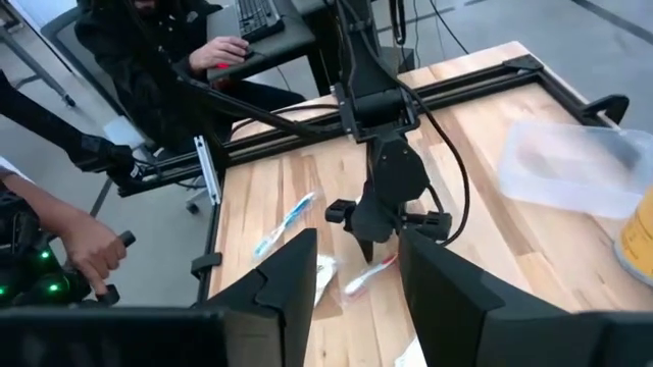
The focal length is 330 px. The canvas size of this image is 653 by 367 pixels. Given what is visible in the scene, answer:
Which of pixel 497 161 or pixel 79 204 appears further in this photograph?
pixel 79 204

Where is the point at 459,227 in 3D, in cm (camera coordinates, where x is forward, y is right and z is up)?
(51.5, 20.3, -6.5)

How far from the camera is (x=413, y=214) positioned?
1.526ft

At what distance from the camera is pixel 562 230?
490 mm

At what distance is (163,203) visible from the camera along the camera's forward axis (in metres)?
2.157

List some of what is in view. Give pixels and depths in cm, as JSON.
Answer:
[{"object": "table", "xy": [281, 184], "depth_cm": 71.1}]

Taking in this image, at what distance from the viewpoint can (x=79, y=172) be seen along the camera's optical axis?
105.47 inches

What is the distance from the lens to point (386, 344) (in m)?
0.452

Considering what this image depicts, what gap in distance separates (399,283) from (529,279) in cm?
17.8

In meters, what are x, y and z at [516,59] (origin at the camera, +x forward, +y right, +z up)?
(0.749, 0.427, 0.286)

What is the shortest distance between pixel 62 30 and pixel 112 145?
0.856 m

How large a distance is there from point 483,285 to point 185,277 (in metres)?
1.887

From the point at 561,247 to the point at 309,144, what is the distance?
0.516 m

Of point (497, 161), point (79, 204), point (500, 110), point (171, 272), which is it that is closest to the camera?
point (497, 161)

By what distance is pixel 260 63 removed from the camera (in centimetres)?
101.9

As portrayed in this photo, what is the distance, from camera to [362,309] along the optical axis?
491 mm

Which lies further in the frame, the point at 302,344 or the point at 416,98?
the point at 416,98

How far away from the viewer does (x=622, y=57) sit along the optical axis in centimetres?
192.6
